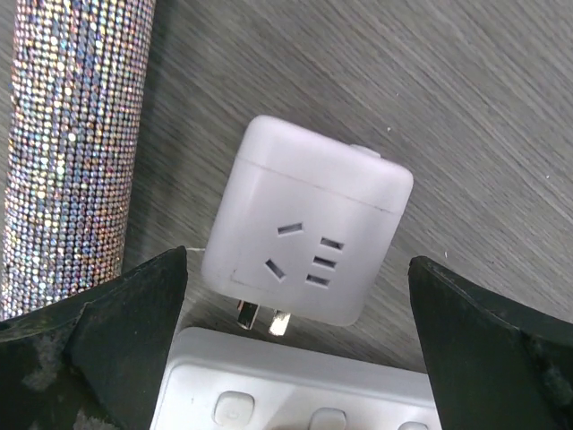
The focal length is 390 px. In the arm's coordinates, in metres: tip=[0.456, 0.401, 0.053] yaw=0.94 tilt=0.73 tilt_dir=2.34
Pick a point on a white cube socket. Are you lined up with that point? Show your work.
White cube socket: at (316, 196)
Spot straight below the gripper: (295, 259)
Offset right in the image ≈ 0.002 m
Offset up in the image ≈ 0.028 m
Image right, in the arm's axes = (cos(yaw), sin(yaw)) = (cos(0.94), sin(0.94)) = (0.590, 0.808)
Image up, in the arm's axes = (-sin(yaw), cos(yaw)) = (-0.808, 0.590)
Move = offset right × image right + offset up × image up = 0.002 × (0.590, 0.808) + 0.028 × (-0.808, 0.590) = (-0.021, 0.018) m
New position = tip + move = (0.456, 0.401) + (-0.021, 0.018) = (0.435, 0.419) m
Length of the move = √((-0.021)² + 0.018²) = 0.028 m
Lined up (within 0.02 m)? 0.028 ≥ 0.02, so no
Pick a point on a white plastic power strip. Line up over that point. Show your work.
White plastic power strip: at (242, 382)
Spot straight below the gripper: (295, 259)
Offset right in the image ≈ -0.021 m
Offset up in the image ≈ -0.053 m
Image right, in the arm's axes = (cos(yaw), sin(yaw)) = (cos(0.94), sin(0.94)) = (0.590, 0.808)
Image up, in the arm's axes = (-sin(yaw), cos(yaw)) = (-0.808, 0.590)
Move = offset right × image right + offset up × image up = -0.021 × (0.590, 0.808) + (-0.053) × (-0.808, 0.590) = (0.030, -0.048) m
New position = tip + move = (0.456, 0.401) + (0.030, -0.048) = (0.486, 0.353) m
Length of the move = √(0.030² + (-0.048)²) = 0.057 m
Already lined up (within 0.02 m)? 0.057 ≥ 0.02, so no
